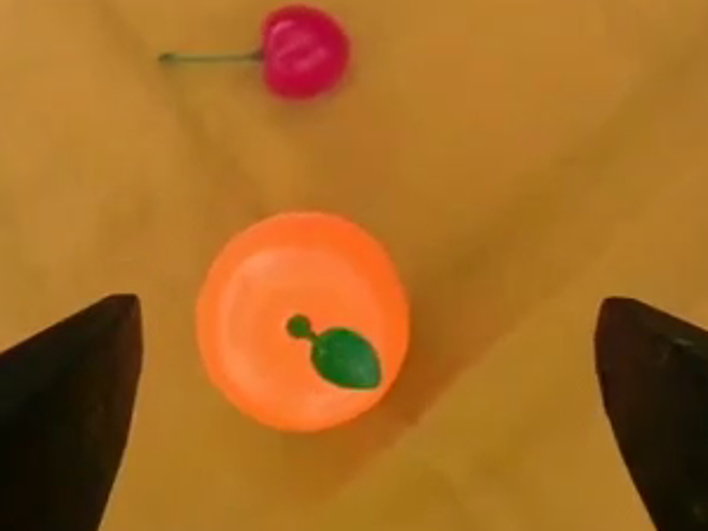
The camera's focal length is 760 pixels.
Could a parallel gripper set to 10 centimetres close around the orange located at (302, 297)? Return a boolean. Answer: True
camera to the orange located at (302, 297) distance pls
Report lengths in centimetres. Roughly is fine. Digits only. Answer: 17
